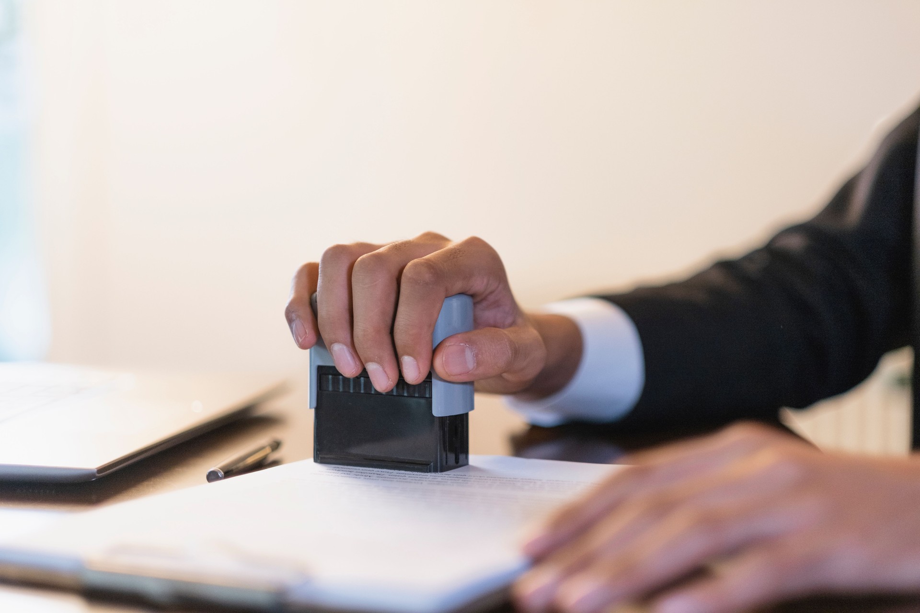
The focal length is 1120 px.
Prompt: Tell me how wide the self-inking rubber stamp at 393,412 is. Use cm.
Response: approximately 7.1cm

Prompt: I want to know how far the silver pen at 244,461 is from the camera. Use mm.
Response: approximately 507mm

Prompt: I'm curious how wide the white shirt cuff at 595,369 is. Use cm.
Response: approximately 7.5cm

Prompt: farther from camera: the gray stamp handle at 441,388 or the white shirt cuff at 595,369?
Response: the white shirt cuff

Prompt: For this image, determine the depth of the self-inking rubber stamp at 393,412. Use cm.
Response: approximately 47.9cm

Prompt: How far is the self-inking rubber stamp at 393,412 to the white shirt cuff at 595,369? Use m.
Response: approximately 0.196m

